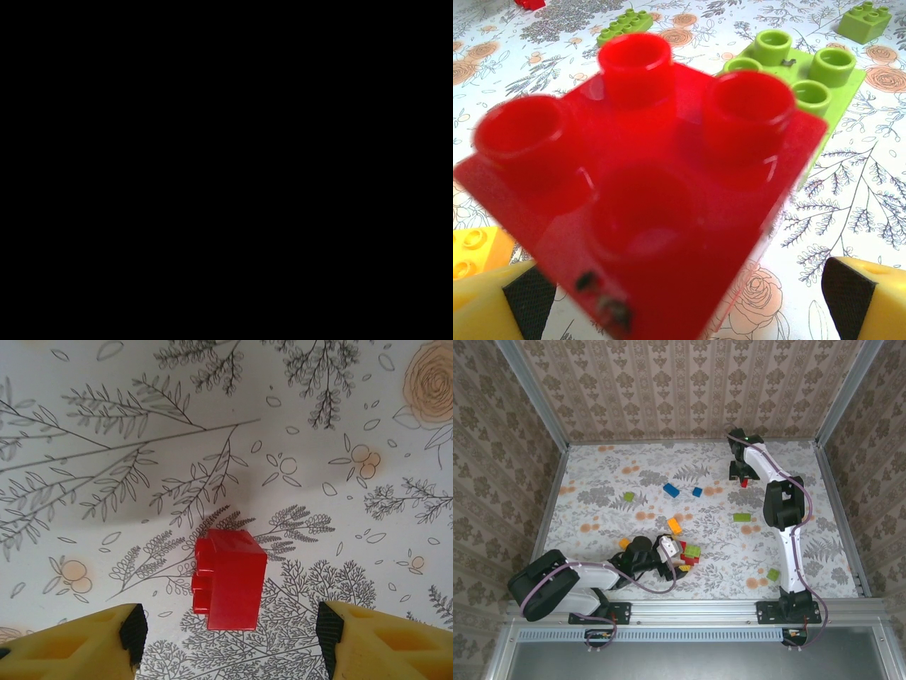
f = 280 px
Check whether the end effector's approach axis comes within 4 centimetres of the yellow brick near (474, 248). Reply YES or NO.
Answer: NO
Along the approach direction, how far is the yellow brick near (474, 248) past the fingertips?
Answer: Approx. 3.6 centimetres
